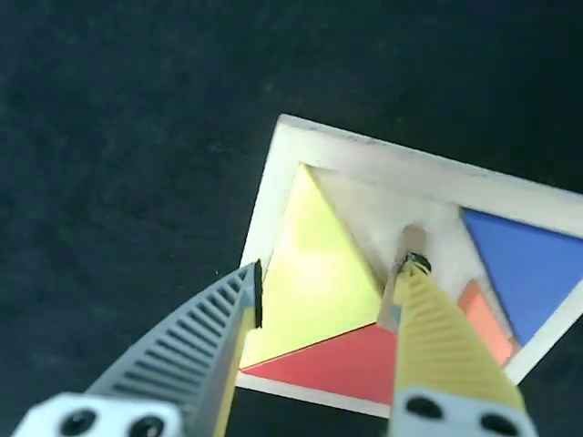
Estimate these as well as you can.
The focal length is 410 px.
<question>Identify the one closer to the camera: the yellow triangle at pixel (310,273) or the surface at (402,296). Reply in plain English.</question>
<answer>In the comparison between the yellow triangle at pixel (310,273) and the surface at (402,296), the closer to the camera is the surface at (402,296).</answer>
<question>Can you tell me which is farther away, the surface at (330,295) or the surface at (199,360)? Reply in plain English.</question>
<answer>When the surface at (330,295) and the surface at (199,360) are compared by camera distance, the farther is the surface at (330,295).</answer>
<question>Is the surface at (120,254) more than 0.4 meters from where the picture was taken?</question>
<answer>No.</answer>
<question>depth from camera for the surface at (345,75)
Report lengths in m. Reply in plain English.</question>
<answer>From the lens, the surface at (345,75) is about 0.113 meters away.</answer>
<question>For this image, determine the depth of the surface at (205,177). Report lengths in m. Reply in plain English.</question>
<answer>The surface at (205,177) has a depth from the camera of 0.134 meters.</answer>
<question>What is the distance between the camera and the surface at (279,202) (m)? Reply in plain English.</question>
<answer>The range from the camera to the surface at (279,202) is 0.131 meters.</answer>
